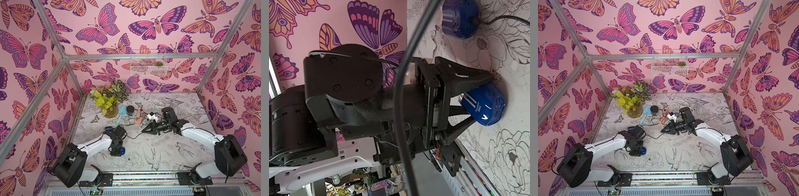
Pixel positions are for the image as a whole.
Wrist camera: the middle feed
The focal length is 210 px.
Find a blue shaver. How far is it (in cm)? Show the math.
Pixel: (483, 108)
Opposite edges: (471, 116), (500, 90)
Span in the image = √((500 − 471)² + (116 − 90)²) = 39 px
Physical span ≈ 5.0 cm
Depth = focal length × physical span ÷ span in the image = 210 × 5.0 ÷ 39 = 26.9 cm
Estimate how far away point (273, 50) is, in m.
0.591
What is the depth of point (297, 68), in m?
0.637
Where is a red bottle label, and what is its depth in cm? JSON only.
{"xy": [380, 185], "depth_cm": 82.0}
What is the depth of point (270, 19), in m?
0.555
